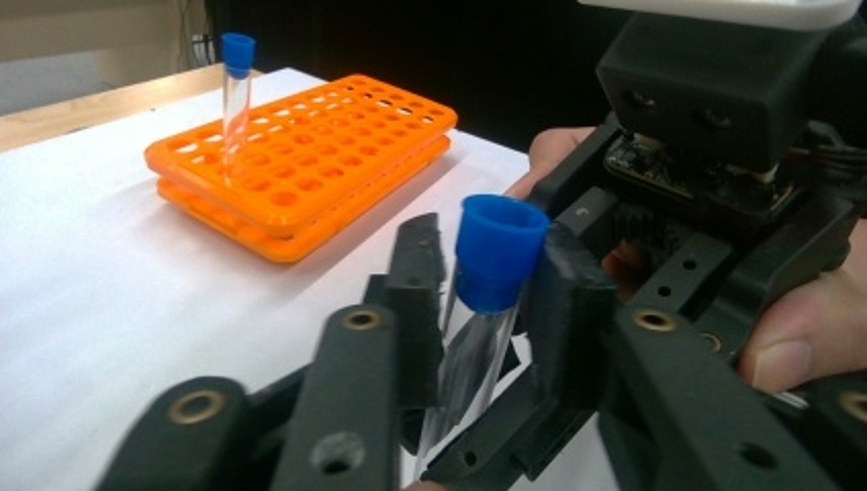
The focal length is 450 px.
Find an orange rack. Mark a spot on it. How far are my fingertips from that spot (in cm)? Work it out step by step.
Where the fingertips would meet: at (472, 253), depth ≈ 11.2 cm
Orange rack: at (344, 138), depth ≈ 34.8 cm
Forward = object depth - fingertip depth = 34.8 - 11.2 = 23.6 cm
Right of the fingertips ≈ -7.9 cm
Down from the fingertips ≈ -8.6 cm
Straight-line distance = sqrt(forward^2 + right^2 + down^2) = sqrt(23.6^2 + (-7.9)^2 + (-8.6)^2) = 26.3 cm
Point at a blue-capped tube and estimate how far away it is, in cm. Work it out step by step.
Location: (240, 46)
Edges: (238, 33), (240, 150)
Apparent span = sqrt((240 - 238)^2 + (150 - 33)^2) = 117 px
True span ≈ 6.7 cm
Distance = focal length * true span / apparent span = 450 * 6.7 / 117 = 25.8 cm
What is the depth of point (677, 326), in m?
0.068
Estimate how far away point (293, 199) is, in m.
0.278
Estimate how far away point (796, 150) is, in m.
0.108
